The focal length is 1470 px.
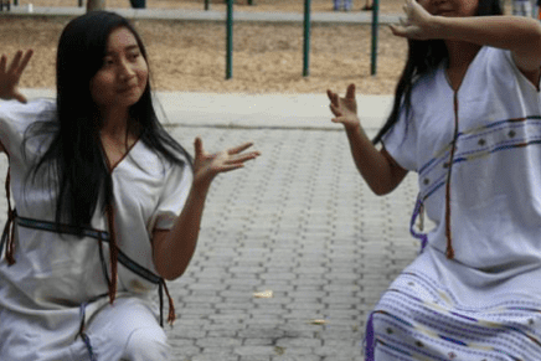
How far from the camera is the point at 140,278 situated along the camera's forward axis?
4444mm

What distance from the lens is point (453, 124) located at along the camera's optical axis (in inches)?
176

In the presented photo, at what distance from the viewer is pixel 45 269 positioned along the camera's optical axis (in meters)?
4.37

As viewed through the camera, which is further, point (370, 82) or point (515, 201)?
point (370, 82)

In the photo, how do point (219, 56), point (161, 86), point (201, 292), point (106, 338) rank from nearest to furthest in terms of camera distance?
point (106, 338) → point (201, 292) → point (161, 86) → point (219, 56)

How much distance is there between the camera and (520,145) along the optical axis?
4354 mm

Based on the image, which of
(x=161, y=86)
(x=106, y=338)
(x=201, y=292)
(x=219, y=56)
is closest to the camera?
(x=106, y=338)

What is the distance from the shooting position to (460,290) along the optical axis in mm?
4397

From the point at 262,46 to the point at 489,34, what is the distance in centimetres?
1596

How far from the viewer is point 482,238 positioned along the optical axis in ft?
14.4

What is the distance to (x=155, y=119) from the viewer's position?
14.9ft

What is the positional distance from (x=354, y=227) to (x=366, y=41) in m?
12.8

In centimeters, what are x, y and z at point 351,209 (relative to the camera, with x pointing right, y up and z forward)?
(52, -18, 930)

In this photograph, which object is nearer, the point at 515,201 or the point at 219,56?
the point at 515,201

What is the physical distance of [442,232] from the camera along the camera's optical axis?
450 cm

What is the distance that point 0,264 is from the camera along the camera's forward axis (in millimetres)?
4523

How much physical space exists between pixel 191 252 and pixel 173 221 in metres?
0.14

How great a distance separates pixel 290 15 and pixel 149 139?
21.2 metres

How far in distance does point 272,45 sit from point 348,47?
1044 mm

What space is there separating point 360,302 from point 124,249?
8.62ft

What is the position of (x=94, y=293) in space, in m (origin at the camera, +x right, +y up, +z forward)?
(-0.53, -0.34, 4.41)

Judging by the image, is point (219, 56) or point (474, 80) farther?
point (219, 56)

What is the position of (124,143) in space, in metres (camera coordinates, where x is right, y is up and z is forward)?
(-0.44, 0.11, 4.48)
